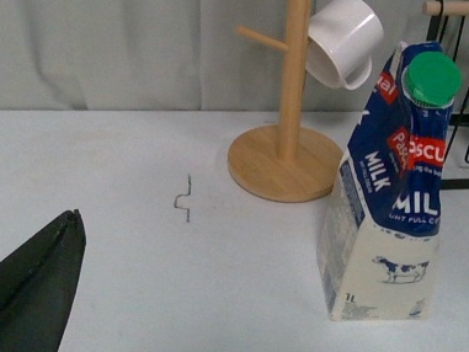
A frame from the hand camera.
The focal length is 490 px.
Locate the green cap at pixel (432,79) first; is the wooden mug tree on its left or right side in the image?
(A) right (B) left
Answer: B
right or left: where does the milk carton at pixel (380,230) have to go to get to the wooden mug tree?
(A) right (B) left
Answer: B
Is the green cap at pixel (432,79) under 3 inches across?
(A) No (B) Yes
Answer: B
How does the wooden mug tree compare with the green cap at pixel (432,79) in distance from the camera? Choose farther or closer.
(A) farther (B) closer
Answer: A
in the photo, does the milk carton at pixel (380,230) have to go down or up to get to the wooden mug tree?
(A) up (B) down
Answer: A
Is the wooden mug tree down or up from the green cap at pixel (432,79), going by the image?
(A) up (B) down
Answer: B
